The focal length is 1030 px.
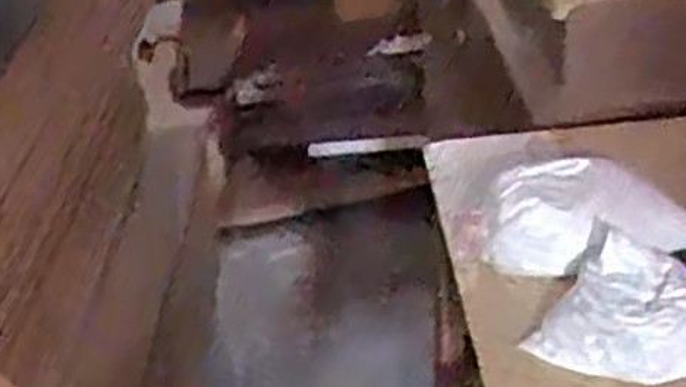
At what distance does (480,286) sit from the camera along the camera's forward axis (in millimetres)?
699

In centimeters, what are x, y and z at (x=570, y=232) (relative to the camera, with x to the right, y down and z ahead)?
(15.0, 2.6, 68.1)

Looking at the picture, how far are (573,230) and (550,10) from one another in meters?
0.42

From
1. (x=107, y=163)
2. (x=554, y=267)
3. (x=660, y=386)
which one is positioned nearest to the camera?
(x=660, y=386)

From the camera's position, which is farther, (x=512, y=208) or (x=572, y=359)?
(x=512, y=208)

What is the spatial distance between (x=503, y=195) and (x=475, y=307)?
0.299ft

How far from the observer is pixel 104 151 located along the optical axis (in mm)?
1106

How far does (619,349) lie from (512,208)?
0.14 m

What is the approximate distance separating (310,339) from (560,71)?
966 mm

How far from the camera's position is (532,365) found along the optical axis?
2.039 feet

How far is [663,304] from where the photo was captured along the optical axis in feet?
1.94

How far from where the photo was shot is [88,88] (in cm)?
104.5

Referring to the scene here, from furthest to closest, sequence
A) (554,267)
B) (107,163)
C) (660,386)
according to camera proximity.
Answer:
(107,163), (554,267), (660,386)

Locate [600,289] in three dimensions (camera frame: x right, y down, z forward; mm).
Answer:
(154, 58, 620)

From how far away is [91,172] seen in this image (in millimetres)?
1133

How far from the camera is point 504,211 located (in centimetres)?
69.8

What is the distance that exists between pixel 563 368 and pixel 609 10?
1.695 feet

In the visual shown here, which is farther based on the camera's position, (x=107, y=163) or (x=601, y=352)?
(x=107, y=163)

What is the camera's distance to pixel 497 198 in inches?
28.56

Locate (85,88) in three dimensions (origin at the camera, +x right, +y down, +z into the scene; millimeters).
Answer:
(-261, -106, 1051)

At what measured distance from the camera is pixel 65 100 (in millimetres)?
1065

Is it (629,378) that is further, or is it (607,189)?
(607,189)

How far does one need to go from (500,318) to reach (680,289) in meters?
0.11
